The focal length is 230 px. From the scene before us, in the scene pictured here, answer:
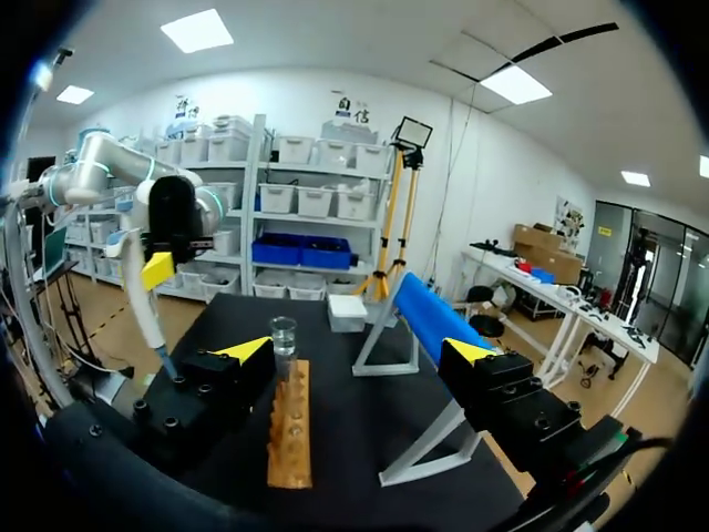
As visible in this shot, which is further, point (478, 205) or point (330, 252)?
point (478, 205)

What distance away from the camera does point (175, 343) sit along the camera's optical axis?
4.355 feet

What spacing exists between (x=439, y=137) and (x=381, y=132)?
27.64 inches

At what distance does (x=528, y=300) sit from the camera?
2578 mm

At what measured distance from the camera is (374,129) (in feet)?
7.34

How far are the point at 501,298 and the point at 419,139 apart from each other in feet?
6.81

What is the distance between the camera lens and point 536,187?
2.78m

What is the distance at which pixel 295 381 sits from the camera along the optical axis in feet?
1.16

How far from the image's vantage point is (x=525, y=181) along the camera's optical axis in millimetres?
2715

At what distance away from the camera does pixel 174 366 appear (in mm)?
379

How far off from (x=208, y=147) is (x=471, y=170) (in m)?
2.91

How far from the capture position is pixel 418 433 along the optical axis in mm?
340

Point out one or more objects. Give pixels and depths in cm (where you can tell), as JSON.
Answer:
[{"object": "clear glass vessel", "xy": [285, 334]}, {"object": "rack", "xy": [290, 444], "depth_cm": 22.9}]

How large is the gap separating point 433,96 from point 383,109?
0.69 meters

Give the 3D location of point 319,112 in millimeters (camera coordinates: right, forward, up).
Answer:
(-420, 2097, 1541)

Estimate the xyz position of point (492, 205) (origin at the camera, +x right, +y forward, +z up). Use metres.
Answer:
(1.779, 2.714, 0.712)

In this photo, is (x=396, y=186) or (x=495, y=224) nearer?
(x=396, y=186)

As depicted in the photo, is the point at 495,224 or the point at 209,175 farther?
the point at 495,224
